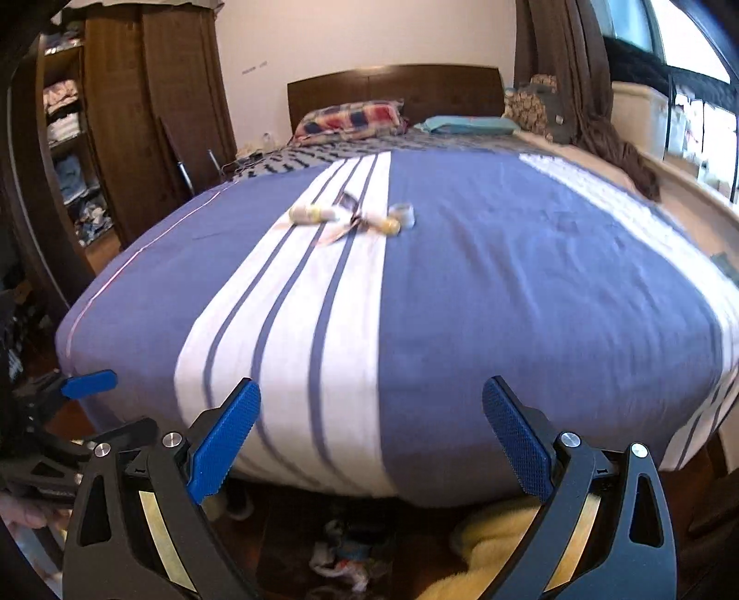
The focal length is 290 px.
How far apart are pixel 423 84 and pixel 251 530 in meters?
2.291

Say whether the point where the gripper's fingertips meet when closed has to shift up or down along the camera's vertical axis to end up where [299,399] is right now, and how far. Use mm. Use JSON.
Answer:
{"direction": "down", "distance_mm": 36}

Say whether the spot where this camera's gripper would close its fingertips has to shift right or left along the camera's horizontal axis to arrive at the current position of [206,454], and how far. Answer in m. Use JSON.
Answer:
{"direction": "left", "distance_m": 0.046}

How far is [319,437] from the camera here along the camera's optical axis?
0.201 metres

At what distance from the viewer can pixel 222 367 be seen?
22.4 cm

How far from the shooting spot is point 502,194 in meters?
0.464

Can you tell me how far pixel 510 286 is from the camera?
0.779ft

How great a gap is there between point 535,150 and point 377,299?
1.159 m

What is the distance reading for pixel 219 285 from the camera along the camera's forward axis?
0.330 meters

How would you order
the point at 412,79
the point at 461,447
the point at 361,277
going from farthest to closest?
the point at 412,79 → the point at 361,277 → the point at 461,447

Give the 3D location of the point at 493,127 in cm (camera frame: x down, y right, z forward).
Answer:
(-98.8, 69.6, 125.6)

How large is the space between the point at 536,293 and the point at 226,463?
26.1 centimetres

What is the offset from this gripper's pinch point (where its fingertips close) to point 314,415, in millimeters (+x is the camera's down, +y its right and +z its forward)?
(48, -42, 72)

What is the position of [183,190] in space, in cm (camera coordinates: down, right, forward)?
(-71.8, -116.6, 140.8)

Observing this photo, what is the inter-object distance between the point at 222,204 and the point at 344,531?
0.865 meters

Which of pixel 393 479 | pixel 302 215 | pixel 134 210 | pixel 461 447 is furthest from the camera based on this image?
pixel 134 210

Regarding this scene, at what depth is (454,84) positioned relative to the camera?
1.407 meters

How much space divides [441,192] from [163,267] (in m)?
0.533

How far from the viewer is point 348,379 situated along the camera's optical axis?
0.665 feet

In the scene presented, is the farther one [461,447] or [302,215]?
[302,215]

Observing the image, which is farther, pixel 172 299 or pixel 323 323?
pixel 172 299

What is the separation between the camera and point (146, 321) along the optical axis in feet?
0.968

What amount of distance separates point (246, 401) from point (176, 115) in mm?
2030

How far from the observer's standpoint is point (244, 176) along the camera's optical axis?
3.388ft

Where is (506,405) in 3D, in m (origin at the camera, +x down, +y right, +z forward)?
(0.033, 0.045, 0.082)

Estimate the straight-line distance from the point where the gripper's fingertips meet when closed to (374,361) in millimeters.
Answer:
78
